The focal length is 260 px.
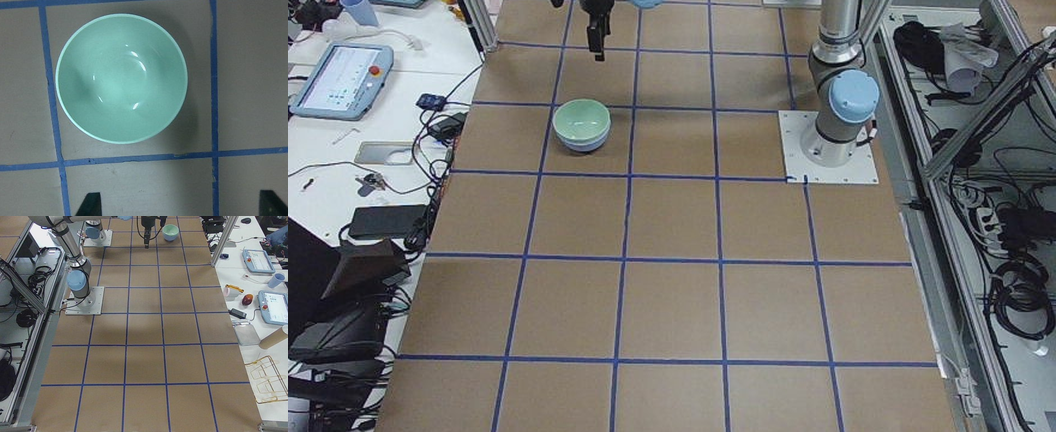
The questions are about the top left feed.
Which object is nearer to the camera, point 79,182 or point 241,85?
point 241,85

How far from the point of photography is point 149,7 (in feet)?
1.196

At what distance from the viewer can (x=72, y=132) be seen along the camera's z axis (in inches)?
15.89

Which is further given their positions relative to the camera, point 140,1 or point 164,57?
point 140,1

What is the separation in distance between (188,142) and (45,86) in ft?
0.762

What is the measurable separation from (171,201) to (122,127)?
0.161m

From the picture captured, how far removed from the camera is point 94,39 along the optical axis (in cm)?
32.9

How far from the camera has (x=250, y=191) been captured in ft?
1.338

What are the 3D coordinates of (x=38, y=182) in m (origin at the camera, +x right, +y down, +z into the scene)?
(-0.167, 0.118, 0.420)

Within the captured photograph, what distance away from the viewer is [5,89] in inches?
15.59

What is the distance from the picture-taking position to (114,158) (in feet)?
1.339

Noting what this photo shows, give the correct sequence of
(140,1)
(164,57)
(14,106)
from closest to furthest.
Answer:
1. (164,57)
2. (140,1)
3. (14,106)

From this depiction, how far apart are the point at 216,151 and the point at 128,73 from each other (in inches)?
7.16

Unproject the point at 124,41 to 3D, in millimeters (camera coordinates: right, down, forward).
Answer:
(-26, -91, 353)

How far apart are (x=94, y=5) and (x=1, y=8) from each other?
131 millimetres

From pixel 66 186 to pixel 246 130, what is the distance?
0.971ft

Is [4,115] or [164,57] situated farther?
[4,115]

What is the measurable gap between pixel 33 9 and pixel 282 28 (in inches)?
14.04

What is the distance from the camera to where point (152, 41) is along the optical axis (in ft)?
1.096

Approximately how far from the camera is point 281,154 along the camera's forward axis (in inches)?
15.53

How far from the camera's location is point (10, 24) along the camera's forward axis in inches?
14.88

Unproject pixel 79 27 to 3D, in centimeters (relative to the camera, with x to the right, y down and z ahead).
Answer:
(-9.3, -11.6, 37.4)

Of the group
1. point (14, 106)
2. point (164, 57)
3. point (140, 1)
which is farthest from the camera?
point (14, 106)
